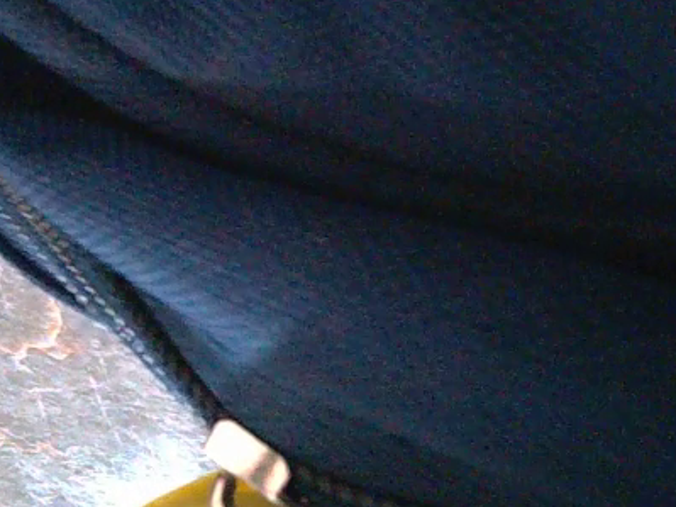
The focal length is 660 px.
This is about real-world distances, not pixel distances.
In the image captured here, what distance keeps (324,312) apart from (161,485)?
0.401 ft

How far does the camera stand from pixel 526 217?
0.243 ft

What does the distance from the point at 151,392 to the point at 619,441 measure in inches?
4.78

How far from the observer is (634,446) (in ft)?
0.214

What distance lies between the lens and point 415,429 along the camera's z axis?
0.224 feet

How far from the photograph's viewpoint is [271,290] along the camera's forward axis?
0.072 metres

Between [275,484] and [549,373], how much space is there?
0.034 m

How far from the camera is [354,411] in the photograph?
0.229ft

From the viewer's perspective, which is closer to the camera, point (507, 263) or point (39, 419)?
point (507, 263)

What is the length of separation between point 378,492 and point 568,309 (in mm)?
28

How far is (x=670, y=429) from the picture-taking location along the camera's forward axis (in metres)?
0.065

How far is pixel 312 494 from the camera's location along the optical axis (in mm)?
77

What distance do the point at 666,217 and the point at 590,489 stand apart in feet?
0.097

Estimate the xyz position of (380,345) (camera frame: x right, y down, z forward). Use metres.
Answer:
(0.004, 0.009, 0.069)

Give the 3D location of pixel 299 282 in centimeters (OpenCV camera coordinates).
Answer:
(-0.4, 0.3, 7.2)

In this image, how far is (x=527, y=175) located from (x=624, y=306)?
18 mm

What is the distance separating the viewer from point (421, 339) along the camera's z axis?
0.225ft

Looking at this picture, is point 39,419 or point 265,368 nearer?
point 265,368

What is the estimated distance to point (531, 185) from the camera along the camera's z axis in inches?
2.96

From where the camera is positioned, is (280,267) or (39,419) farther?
(39,419)

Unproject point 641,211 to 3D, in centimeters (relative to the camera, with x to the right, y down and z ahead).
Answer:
(3.3, -0.5, 7.2)
